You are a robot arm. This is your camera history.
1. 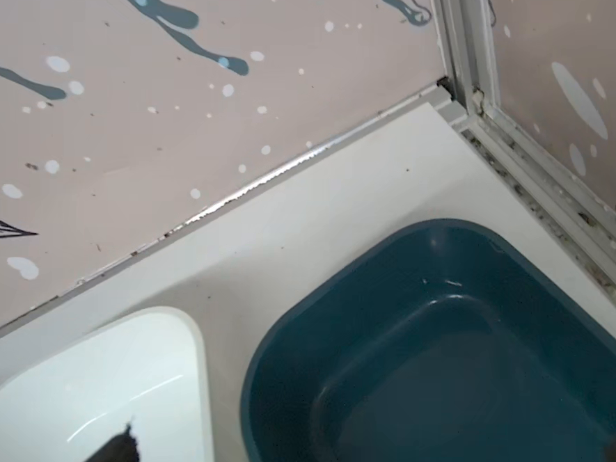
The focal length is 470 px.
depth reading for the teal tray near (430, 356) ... 30 centimetres
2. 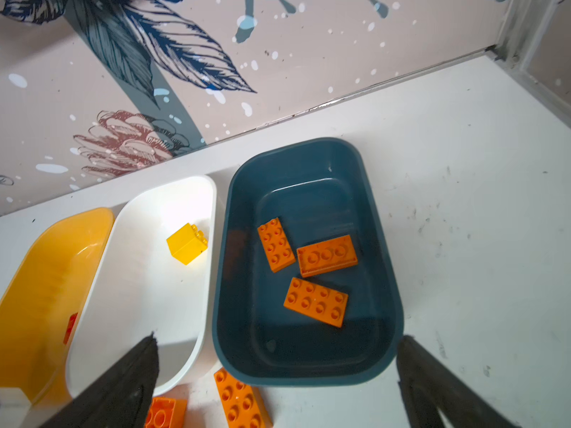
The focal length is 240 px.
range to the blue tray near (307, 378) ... 18 centimetres
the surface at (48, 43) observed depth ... 36 centimetres
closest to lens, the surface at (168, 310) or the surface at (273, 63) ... the surface at (168, 310)
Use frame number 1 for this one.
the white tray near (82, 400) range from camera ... 35 centimetres
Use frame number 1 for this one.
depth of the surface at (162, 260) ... 44 centimetres
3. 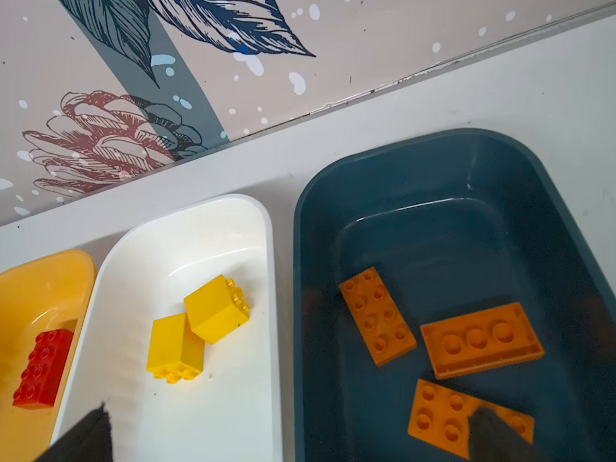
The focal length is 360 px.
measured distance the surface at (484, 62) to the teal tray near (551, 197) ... 23 centimetres
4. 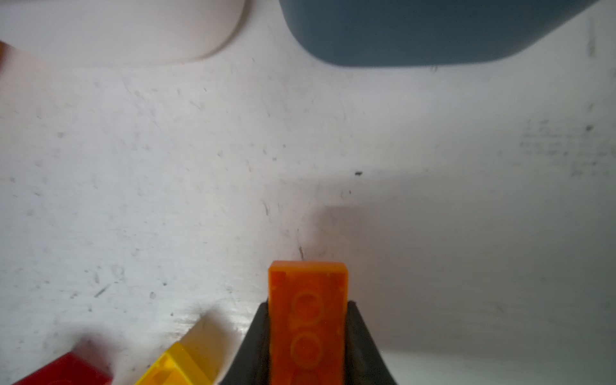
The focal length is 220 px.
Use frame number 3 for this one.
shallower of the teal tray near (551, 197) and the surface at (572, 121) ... the teal tray near (551, 197)
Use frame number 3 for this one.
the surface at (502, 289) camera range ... 26 centimetres
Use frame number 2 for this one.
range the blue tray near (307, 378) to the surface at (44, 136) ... 65 centimetres
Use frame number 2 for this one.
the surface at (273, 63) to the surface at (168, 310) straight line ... 40 centimetres
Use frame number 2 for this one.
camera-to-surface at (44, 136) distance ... 47 centimetres
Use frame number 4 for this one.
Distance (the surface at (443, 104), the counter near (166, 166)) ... 16 centimetres
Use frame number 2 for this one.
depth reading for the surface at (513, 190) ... 27 centimetres
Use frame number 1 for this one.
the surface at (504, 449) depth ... 25 centimetres
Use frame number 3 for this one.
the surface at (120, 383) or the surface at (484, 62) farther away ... the surface at (484, 62)
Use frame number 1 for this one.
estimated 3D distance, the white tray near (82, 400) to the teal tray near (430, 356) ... 23 centimetres
